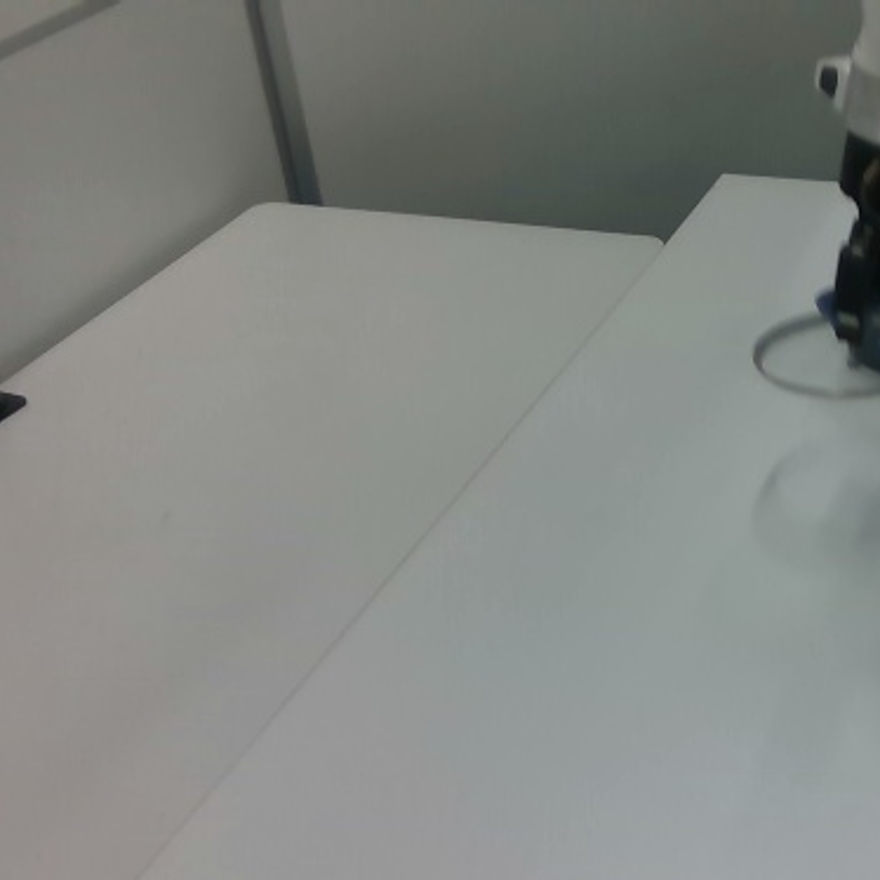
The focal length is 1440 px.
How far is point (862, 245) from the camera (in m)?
1.13
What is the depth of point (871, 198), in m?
1.13
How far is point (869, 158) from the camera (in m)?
1.12
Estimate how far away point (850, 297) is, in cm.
117.0
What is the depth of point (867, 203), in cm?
113.8
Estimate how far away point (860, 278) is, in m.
1.15
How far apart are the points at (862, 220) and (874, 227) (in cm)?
1.1
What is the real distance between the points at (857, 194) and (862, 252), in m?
0.05
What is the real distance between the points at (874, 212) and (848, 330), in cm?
10.8
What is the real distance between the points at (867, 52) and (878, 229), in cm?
13.7
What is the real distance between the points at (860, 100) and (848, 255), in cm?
11.7
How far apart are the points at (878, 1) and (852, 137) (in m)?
0.11
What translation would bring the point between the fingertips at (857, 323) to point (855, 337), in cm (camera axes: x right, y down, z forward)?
-0.6, 1.7, -2.9
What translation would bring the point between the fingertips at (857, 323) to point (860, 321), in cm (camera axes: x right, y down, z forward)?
-0.4, 0.5, -3.9
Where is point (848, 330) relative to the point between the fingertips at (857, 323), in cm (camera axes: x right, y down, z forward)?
-1.3, 1.2, -3.6
